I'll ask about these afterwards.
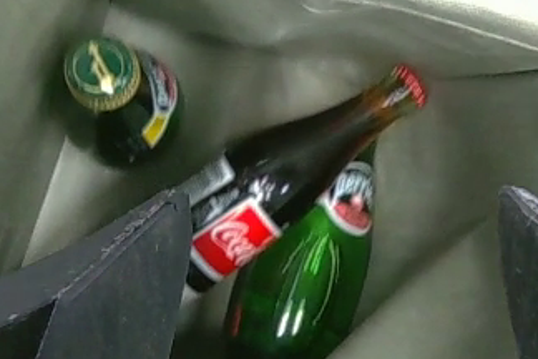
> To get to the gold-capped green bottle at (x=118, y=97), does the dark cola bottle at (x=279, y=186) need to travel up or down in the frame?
Up.
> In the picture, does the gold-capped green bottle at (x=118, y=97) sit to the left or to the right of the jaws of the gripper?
Left.
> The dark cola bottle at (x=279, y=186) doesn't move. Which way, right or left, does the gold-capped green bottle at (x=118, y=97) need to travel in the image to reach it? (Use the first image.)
Right.
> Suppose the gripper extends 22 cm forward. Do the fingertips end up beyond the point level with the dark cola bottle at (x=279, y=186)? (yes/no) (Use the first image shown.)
Yes.
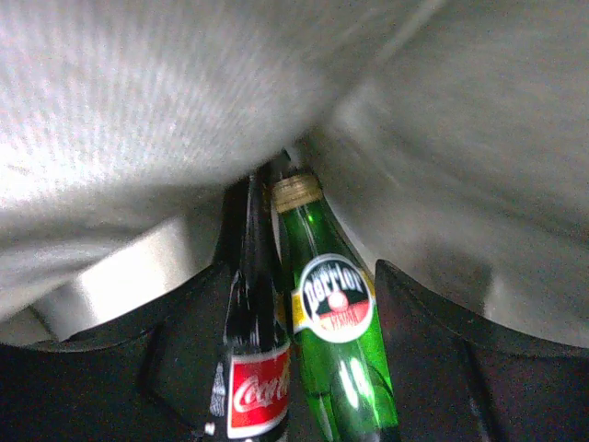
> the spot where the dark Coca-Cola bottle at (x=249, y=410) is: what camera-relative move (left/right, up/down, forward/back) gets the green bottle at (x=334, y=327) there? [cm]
Left by 4.6 cm; down by 4.6 cm; forward by 0.3 cm.
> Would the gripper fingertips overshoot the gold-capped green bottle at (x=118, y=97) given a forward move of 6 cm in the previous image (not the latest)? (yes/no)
No.
